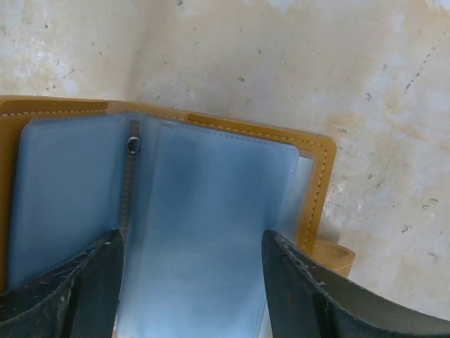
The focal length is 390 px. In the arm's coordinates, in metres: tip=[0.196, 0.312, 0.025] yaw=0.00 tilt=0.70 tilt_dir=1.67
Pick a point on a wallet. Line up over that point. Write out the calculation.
Wallet: pixel (190, 179)
Going straight down, the gripper lands at: (192, 237)
Offset right in the image ≈ -0.001 m
Offset up in the image ≈ 0.023 m
Image right, in the arm's axes = (cos(yaw), sin(yaw)) = (cos(0.00), sin(0.00)) = (1.000, 0.000)
Image up, in the arm's axes = (-sin(yaw), cos(yaw)) = (0.000, 1.000)
Move = offset right × image right + offset up × image up = -0.001 × (1.000, 0.000) + 0.023 × (0.000, 1.000) = (-0.001, 0.023) m
Target = tip + move = (0.196, 0.312) + (-0.001, 0.023) = (0.195, 0.335) m
Distance to move = √((-0.001)² + 0.023²) = 0.023 m
Lined up before the move (within 0.02 m)? 0.023 ≥ 0.02, so no
